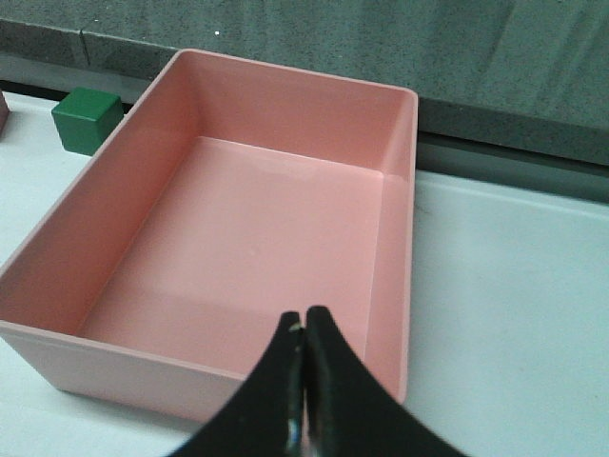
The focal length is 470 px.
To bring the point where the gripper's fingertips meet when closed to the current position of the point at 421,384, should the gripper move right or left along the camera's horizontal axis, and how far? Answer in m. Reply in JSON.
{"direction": "right", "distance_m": 0.089}

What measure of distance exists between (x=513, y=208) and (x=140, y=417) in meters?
0.414

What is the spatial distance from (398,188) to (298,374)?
0.349 meters

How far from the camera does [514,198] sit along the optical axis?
1.716 ft

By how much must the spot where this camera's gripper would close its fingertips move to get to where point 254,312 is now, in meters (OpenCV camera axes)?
(-0.041, 0.046, 0.268)

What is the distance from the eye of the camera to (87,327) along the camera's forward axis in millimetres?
360

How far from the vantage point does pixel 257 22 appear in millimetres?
542

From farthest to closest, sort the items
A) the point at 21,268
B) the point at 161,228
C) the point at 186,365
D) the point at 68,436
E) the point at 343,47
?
the point at 343,47, the point at 161,228, the point at 68,436, the point at 21,268, the point at 186,365

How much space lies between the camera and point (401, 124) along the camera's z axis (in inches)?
18.68

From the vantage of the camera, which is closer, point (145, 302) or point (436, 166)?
point (145, 302)

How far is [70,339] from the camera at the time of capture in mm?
252

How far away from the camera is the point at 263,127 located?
0.512m

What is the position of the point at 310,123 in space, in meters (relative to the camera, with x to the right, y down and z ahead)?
(0.010, -0.100, 0.498)

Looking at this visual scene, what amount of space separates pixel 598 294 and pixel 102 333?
43.6 cm

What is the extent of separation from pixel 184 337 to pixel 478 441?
22.8 centimetres

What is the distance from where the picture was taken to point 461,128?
0.483 meters

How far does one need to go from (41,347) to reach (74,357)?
1.9 centimetres

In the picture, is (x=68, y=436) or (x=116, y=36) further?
(x=116, y=36)

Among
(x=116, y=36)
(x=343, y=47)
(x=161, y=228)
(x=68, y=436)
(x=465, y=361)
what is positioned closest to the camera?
(x=68, y=436)

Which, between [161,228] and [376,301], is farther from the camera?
[161,228]

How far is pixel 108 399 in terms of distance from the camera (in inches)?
12.68

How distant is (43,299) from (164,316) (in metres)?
0.091

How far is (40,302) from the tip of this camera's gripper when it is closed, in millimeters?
259

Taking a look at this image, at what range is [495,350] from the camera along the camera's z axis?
0.388 m

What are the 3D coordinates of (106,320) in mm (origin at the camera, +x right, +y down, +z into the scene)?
(-151, 80, 365)

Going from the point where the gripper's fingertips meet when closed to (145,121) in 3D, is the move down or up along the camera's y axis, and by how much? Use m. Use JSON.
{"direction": "up", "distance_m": 0.115}

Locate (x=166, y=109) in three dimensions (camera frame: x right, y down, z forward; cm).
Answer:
(-12.8, -10.2, 44.7)
